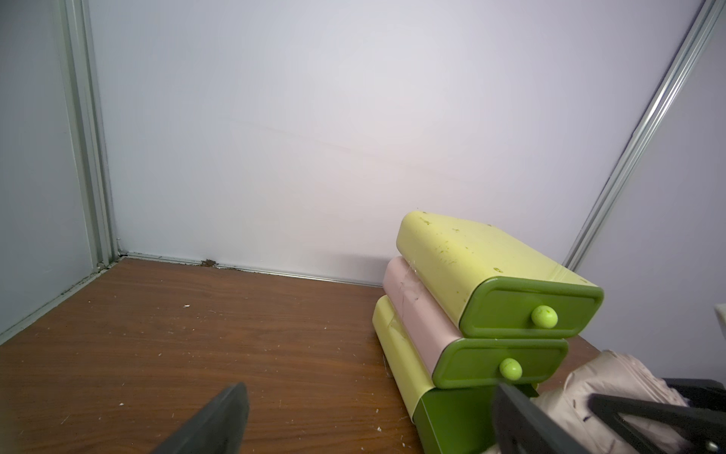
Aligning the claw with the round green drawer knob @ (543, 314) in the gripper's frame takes 0.195 m to the right and 0.098 m down.
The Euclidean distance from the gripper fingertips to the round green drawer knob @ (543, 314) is 0.267 m.
